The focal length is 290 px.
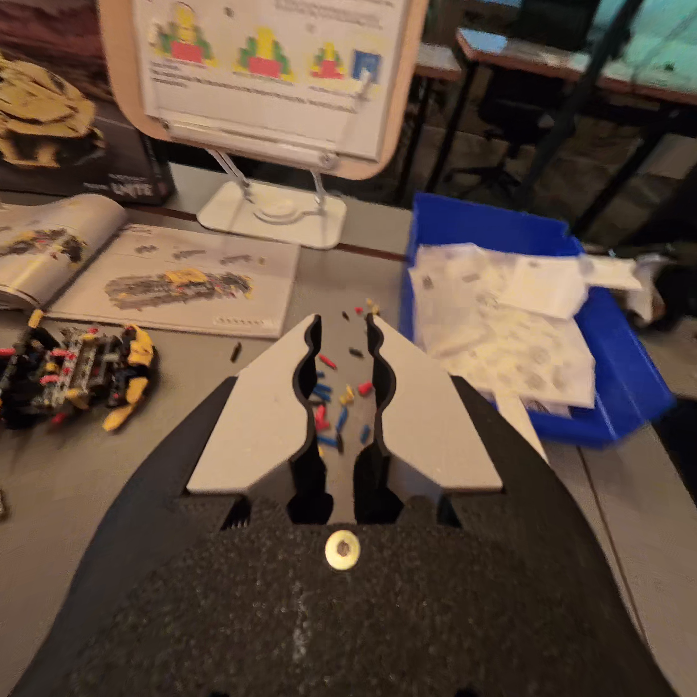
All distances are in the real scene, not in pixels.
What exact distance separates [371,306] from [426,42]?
3.98 meters

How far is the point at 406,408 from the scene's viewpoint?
82 millimetres

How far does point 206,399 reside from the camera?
0.282 ft

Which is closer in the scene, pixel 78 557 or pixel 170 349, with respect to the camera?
pixel 78 557

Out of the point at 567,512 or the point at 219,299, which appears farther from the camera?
the point at 219,299

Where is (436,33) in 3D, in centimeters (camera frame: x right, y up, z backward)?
(86.2, 309.4, -287.7)

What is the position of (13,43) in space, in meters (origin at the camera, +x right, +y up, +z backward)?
(-0.379, 0.344, -0.331)

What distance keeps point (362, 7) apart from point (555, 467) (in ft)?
1.63

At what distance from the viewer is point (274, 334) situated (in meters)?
0.34

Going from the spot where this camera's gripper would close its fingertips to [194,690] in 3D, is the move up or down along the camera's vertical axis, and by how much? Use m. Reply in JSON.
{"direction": "down", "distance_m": 0.058}

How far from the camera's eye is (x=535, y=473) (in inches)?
2.59

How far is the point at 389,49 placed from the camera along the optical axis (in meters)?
0.30

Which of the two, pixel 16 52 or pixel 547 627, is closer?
pixel 547 627

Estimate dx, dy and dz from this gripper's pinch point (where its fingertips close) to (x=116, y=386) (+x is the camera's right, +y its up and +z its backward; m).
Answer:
(-0.205, -0.049, -0.107)

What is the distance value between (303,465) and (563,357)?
0.31 metres

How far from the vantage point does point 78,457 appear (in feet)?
0.79

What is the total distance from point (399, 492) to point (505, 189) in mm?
2640

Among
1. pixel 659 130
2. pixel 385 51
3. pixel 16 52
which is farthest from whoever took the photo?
pixel 659 130

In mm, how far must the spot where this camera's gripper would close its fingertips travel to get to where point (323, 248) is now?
341

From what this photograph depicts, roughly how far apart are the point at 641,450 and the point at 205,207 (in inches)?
26.65

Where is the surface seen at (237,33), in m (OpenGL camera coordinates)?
(-0.117, 0.334, -0.310)

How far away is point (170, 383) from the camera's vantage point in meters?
0.29

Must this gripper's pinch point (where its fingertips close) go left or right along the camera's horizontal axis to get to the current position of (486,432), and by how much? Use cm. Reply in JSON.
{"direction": "right", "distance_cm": 3.6}

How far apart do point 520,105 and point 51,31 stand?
2226 millimetres

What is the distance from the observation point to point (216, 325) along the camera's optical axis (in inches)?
13.38

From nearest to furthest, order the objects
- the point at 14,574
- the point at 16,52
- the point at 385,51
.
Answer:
the point at 14,574, the point at 385,51, the point at 16,52

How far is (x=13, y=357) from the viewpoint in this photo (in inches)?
9.57
